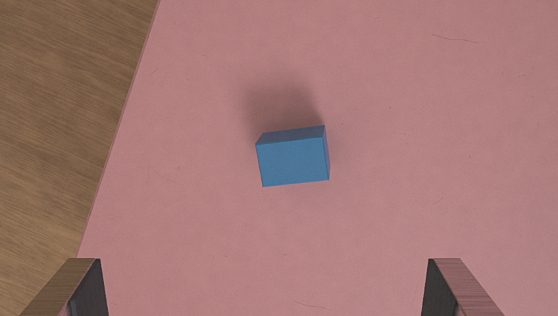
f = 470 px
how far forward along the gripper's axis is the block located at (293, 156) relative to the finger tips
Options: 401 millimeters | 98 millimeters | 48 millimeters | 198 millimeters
98 millimeters
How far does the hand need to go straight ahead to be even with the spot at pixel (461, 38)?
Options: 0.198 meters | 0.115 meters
0.115 meters
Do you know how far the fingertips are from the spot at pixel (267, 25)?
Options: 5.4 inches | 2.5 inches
5.4 inches
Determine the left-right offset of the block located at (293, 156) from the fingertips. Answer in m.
Right by 0.010 meters
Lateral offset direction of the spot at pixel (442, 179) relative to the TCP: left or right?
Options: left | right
right
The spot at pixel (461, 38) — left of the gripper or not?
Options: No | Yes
No
